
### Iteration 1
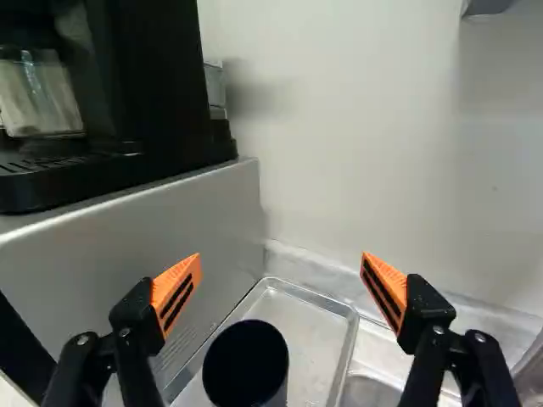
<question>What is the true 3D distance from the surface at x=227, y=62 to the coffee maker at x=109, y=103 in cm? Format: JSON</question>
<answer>{"result_cm": 29.8}</answer>
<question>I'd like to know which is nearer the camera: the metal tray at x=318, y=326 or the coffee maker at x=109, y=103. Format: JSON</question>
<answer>{"result": "coffee maker"}</answer>

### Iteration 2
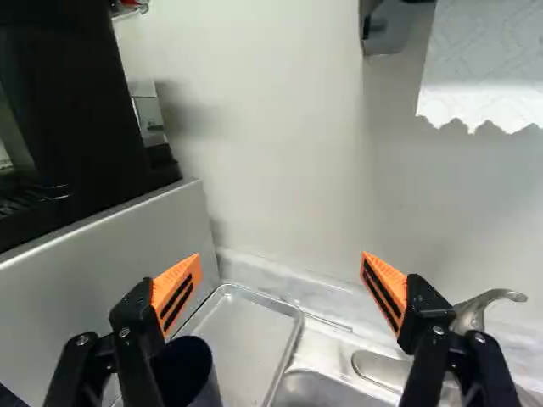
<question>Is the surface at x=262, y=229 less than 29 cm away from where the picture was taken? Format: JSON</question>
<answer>{"result": false}</answer>
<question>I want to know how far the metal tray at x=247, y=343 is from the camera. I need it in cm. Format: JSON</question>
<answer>{"result_cm": 43.7}</answer>
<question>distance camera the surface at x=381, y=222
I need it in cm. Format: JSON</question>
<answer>{"result_cm": 38.0}</answer>

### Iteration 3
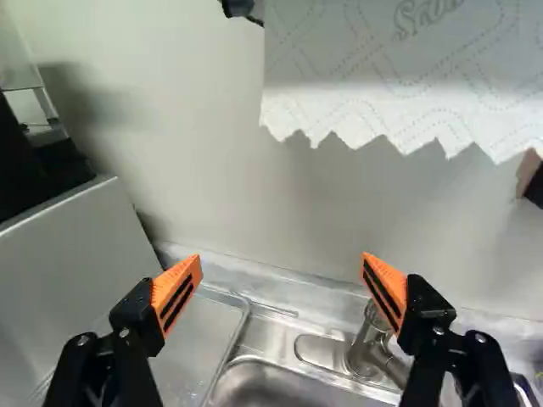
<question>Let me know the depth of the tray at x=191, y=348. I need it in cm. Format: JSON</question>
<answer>{"result_cm": 42.3}</answer>
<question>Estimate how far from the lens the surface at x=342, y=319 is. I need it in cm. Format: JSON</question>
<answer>{"result_cm": 46.0}</answer>
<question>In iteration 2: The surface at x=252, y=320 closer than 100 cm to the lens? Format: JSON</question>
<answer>{"result": true}</answer>
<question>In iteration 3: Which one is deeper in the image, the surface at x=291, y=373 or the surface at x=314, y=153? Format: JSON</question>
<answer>{"result": "surface at x=291, y=373"}</answer>
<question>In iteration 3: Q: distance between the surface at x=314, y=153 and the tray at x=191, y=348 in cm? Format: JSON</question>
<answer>{"result_cm": 46.0}</answer>
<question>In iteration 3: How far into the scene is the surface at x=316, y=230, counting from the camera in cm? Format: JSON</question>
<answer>{"result_cm": 39.0}</answer>
